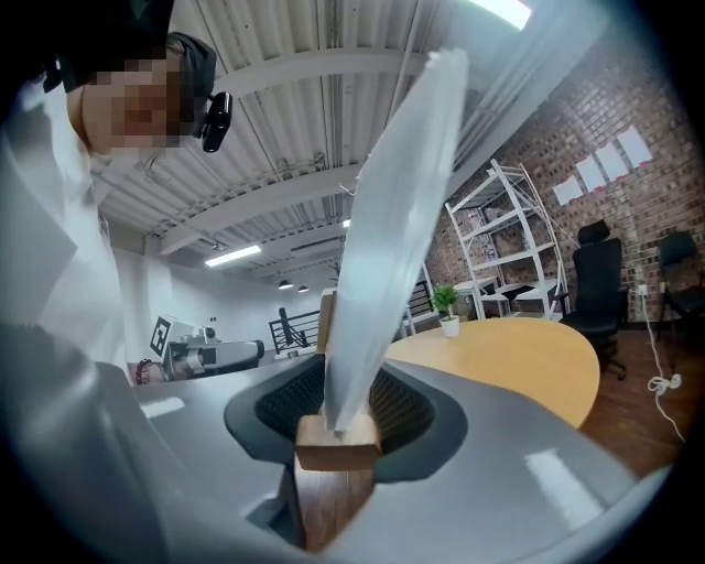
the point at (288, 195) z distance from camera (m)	2.1
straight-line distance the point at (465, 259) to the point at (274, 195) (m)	3.3
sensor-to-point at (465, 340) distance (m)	0.7
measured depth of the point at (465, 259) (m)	2.7
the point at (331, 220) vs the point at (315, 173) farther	point at (331, 220)
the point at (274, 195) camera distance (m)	2.1
